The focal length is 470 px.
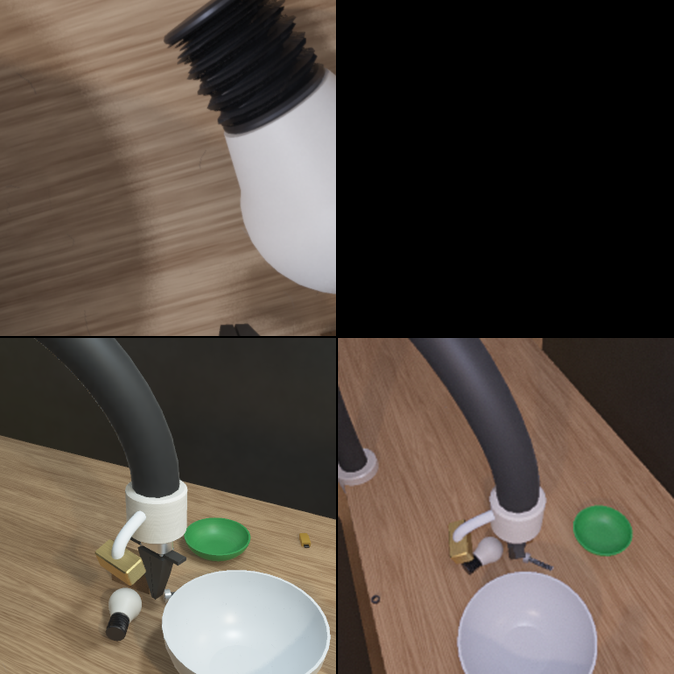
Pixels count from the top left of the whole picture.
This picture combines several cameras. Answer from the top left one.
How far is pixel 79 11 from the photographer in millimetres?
119

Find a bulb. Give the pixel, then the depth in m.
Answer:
[307,148], 0.094 m

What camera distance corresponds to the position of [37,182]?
0.428ft

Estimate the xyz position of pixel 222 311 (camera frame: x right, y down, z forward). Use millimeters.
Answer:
(17, 44, 145)

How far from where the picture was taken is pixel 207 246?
13.9cm

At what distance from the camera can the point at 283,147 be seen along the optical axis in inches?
3.76

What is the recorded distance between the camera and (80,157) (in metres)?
0.129

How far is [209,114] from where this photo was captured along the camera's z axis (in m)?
0.129

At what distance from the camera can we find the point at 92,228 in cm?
13.5

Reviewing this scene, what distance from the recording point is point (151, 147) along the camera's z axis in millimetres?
130

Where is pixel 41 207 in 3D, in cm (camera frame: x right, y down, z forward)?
(-3.6, 1.1, 13.3)
